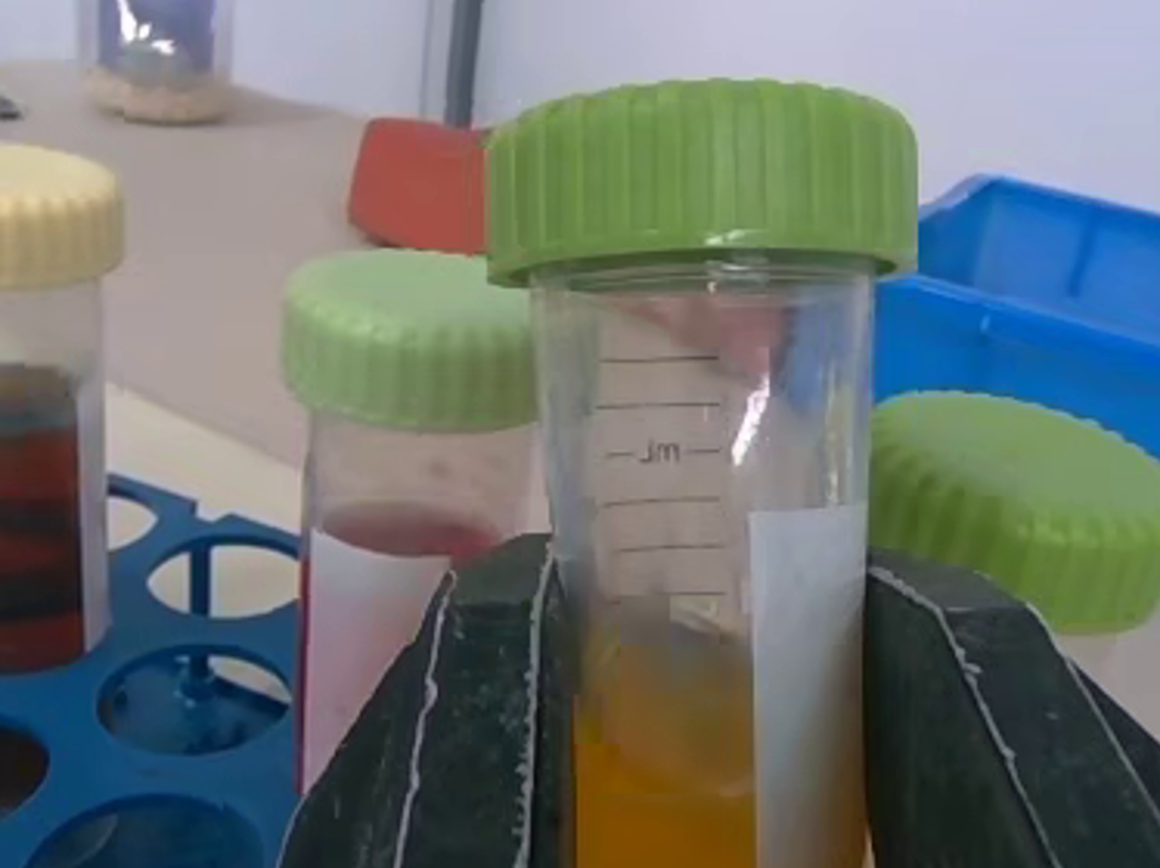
Input: To pick up the partly hidden green cap at (687, 165), how wide is it across (cm)? Answer in a sentence.
Output: It's about 1.0cm across.
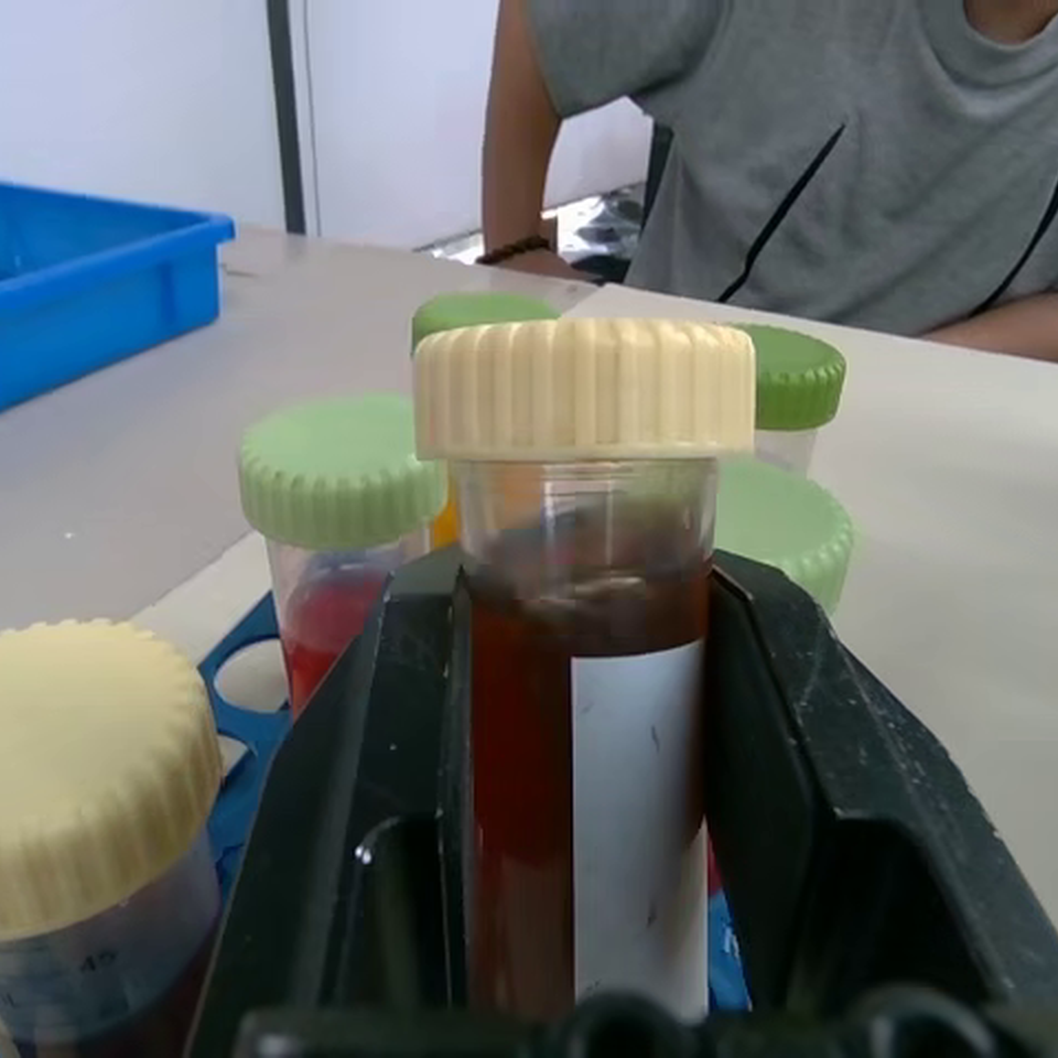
Input: To pick up the green cap at (336, 479), how wide is it across (cm)? Answer in a sentence.
Output: It's about 3.0cm across.
